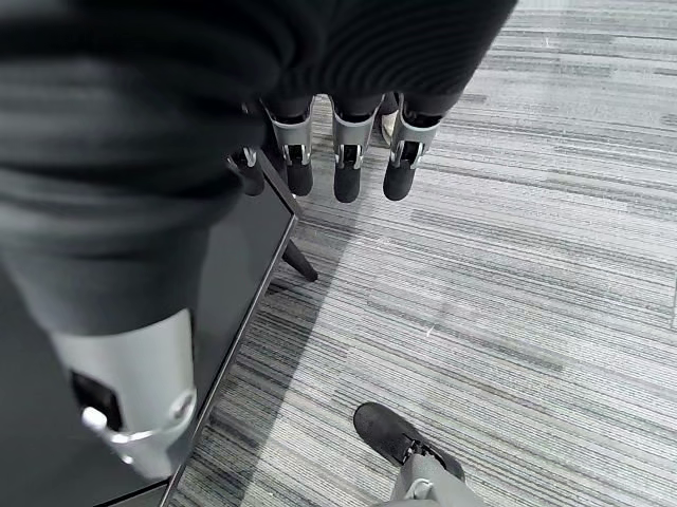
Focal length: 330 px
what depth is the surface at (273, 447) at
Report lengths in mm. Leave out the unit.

606

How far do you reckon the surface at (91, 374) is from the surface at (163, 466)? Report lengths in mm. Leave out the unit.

39

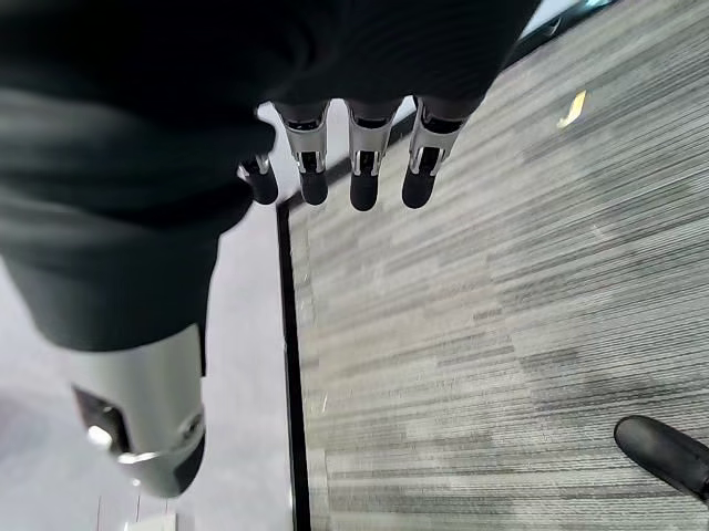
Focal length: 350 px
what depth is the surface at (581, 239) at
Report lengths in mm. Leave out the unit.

590

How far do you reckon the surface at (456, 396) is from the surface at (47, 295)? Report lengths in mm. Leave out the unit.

696

